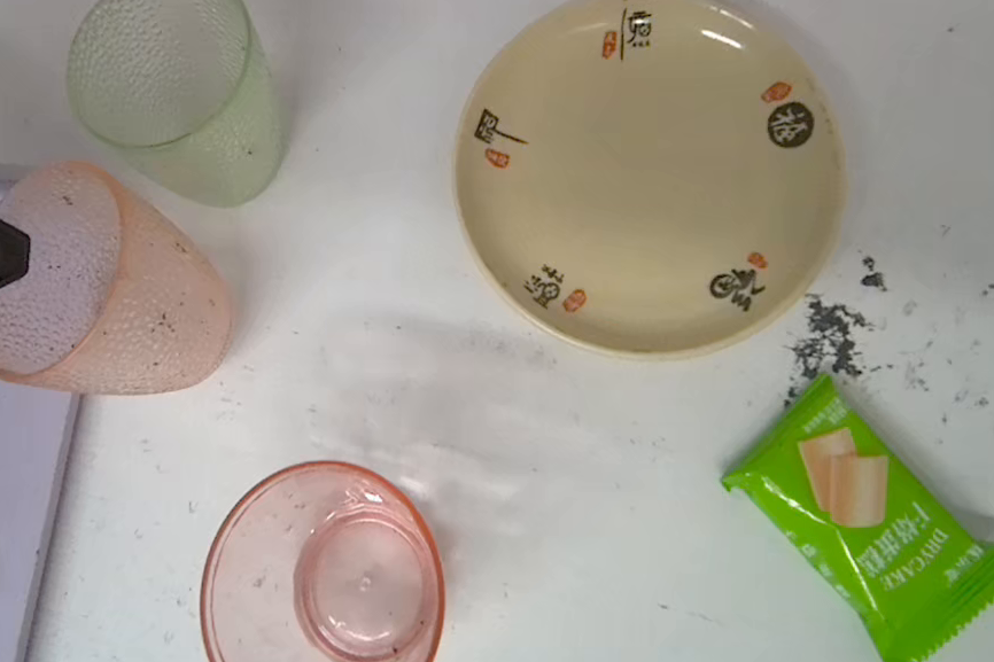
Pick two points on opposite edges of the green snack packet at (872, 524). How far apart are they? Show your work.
Actual size ≈ 4.5 cm
Endpoints: (821, 576), (918, 479)
Size in the image = √((918 − 821)² + (576 − 479)²) = 137 px
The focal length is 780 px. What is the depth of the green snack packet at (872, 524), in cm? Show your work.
Depth = focal length × actual size ÷ size in the image = 780 × 4.5 ÷ 137 = 25.6 cm
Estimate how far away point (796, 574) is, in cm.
27.8
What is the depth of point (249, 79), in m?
0.285
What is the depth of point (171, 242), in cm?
27.5
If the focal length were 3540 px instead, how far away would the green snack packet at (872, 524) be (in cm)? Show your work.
Depth = focal length × actual size ÷ size in the image = 3540 × 4.5 ÷ 137 = 116.3 cm
